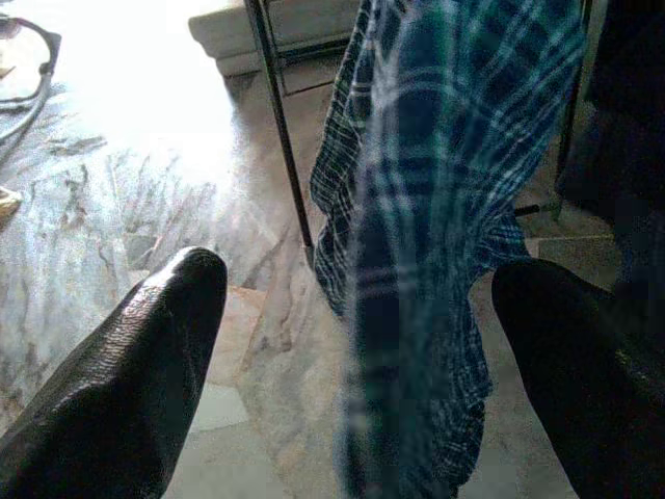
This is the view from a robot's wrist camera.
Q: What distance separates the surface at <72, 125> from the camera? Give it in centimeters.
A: The surface at <72, 125> sits about 124.8 cm away.
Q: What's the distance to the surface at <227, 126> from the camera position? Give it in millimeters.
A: Maybe 1184 mm.
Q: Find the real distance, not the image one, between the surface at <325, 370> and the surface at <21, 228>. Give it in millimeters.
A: Estimated: 838 mm.
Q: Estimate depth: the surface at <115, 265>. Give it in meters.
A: 0.938 m from the camera.
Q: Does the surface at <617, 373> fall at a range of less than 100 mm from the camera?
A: Yes.
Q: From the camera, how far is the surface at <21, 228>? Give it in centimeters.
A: 102.6 cm, roughly.
